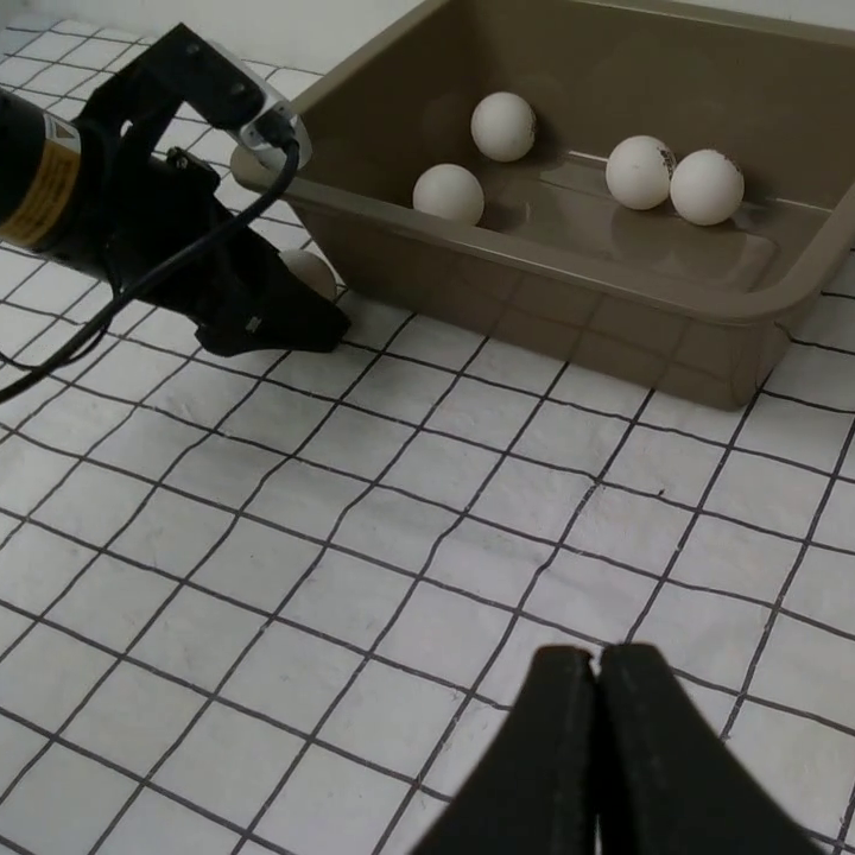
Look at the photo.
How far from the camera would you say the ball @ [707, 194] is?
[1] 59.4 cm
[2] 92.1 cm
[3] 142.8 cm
1
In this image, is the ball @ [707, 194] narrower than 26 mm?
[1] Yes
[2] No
2
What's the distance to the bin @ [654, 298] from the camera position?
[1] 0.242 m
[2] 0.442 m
2
